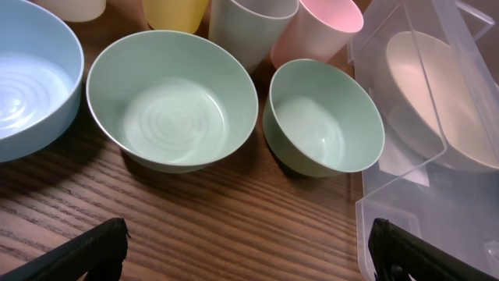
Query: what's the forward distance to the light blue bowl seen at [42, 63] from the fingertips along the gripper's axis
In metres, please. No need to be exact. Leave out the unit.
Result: 0.14
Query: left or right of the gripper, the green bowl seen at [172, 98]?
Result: left
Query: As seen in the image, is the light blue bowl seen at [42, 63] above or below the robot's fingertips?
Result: Above.
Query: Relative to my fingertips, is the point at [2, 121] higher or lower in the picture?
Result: Higher.
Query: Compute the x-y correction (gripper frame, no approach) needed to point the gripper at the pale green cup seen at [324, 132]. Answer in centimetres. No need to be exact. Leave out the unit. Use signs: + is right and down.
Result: +8, +4
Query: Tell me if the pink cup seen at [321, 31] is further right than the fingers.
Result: Yes.
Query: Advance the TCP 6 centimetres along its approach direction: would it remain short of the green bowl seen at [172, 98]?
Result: Yes.
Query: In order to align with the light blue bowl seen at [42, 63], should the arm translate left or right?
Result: left
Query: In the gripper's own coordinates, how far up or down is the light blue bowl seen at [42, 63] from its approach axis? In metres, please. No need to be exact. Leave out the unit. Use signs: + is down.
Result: -0.04
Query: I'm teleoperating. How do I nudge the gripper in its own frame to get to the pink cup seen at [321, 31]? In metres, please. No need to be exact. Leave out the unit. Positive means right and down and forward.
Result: +0.07, -0.06, +0.19
